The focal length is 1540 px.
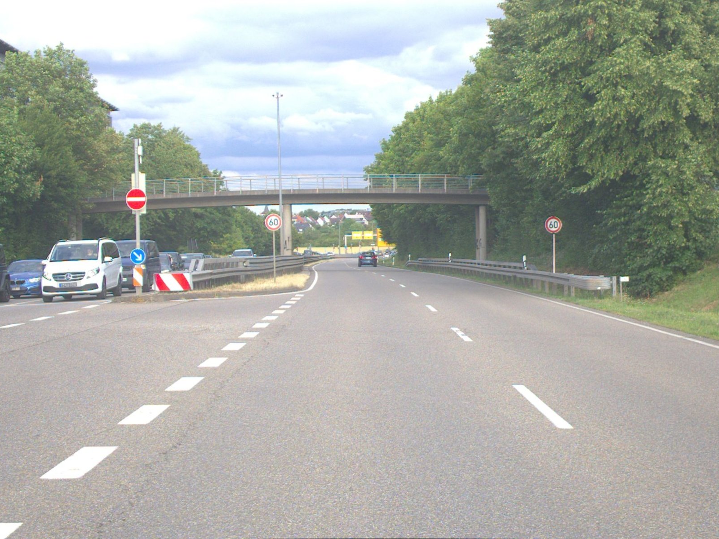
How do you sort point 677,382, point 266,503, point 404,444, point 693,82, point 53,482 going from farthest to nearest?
point 693,82 → point 677,382 → point 404,444 → point 53,482 → point 266,503

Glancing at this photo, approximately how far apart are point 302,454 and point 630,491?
103 inches

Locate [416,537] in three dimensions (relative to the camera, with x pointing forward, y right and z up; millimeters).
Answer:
(8044, 296, -1390)

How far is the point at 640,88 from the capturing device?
48.3 m

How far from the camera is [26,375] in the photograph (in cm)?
1820

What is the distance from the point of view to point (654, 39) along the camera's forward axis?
46.6 metres

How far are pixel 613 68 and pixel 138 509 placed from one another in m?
39.9

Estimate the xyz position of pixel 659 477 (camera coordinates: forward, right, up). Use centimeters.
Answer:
(1025, 200, -138)

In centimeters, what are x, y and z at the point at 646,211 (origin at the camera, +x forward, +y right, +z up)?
(4778, 894, 180)

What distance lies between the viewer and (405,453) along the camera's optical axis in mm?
11282

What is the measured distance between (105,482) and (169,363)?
400 inches

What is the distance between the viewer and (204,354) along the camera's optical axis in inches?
850

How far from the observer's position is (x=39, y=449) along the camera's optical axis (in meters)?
11.5

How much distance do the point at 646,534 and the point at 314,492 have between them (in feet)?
7.39

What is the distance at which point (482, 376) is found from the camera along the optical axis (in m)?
18.0

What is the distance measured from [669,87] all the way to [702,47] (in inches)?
116

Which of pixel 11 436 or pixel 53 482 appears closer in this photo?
pixel 53 482

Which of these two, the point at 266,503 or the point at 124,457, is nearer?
the point at 266,503

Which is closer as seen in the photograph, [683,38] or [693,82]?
[693,82]

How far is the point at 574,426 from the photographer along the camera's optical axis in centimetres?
1314

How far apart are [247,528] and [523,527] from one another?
4.92ft

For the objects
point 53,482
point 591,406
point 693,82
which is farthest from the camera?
point 693,82

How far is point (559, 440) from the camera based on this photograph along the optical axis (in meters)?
12.2
